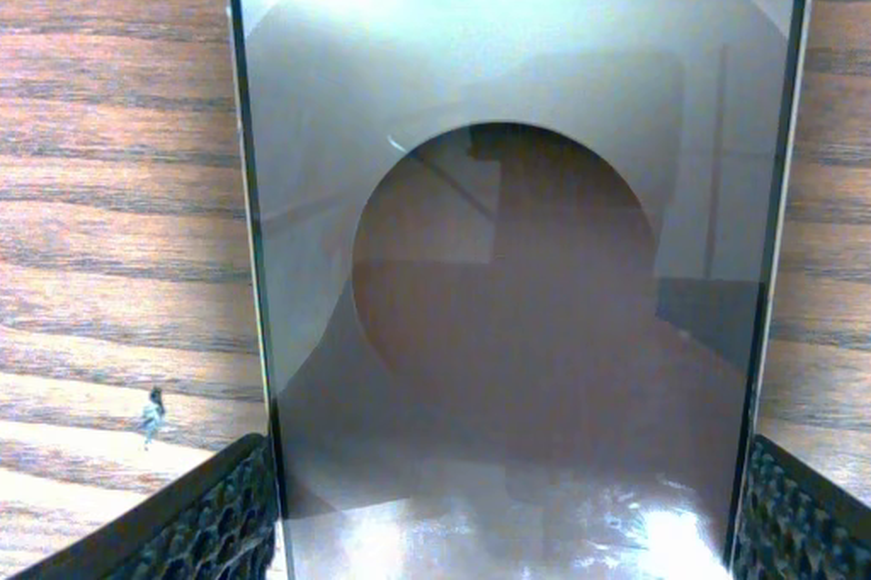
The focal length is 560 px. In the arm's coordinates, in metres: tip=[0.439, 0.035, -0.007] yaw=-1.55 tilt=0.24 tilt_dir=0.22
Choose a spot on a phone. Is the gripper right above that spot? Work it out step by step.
Phone: at (518, 123)
Going straight down, the gripper lands at: (503, 469)
Error right in the image ≈ 0.001 m
Error up in the image ≈ 0.058 m
Image right, in the arm's axes = (cos(yaw), sin(yaw)) = (cos(-1.55), sin(-1.55)) = (0.021, -1.000)
Image up, in the arm's axes = (-sin(yaw), cos(yaw)) = (1.000, 0.021)
Move = error right × image right + error up × image up = 0.001 × (0.021, -1.000) + 0.058 × (1.000, 0.021) = (0.058, 0.000) m
Goal = tip + move = (0.439, 0.035) + (0.058, 0.000) = (0.497, 0.035) m
Length of the move = √(0.058² + 0.000²) = 0.058 m
Lined up (within 0.02 m)? 0.058 ≥ 0.02, so no
